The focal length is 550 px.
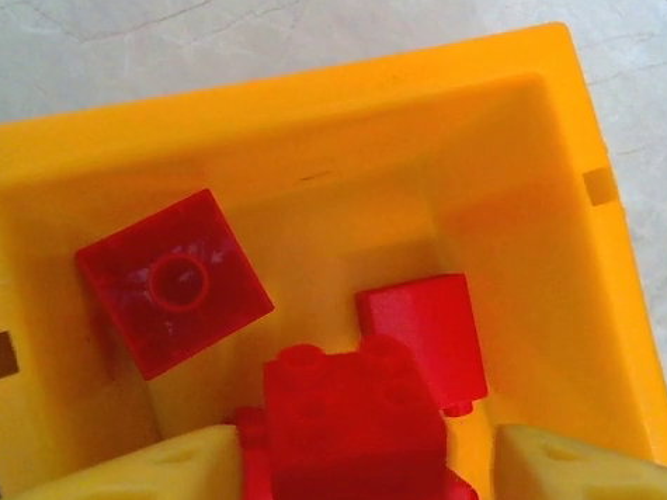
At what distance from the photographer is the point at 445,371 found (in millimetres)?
163

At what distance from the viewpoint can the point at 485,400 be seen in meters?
0.18

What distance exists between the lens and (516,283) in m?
0.14

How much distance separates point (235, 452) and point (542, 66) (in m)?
0.09

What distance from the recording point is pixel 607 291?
0.356ft

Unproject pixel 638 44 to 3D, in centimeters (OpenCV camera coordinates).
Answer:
(11.6, -7.9, 20.2)

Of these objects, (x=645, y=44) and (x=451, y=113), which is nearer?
(x=451, y=113)

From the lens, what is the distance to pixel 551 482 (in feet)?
0.22

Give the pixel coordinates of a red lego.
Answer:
[350, 450]

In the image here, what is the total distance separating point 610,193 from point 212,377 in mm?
118

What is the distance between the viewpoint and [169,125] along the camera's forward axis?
9.3cm

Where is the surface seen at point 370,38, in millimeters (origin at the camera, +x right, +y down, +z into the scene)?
(12, -70, 183)

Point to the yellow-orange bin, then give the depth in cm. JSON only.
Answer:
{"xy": [273, 97], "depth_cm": 9.7}

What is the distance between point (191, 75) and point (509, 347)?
0.12 meters

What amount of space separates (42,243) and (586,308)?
108 millimetres

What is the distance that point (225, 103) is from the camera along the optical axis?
0.10 meters

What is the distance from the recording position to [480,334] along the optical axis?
0.17 metres

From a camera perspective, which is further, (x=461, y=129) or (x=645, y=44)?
(x=645, y=44)

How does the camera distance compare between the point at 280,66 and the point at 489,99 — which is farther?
the point at 280,66
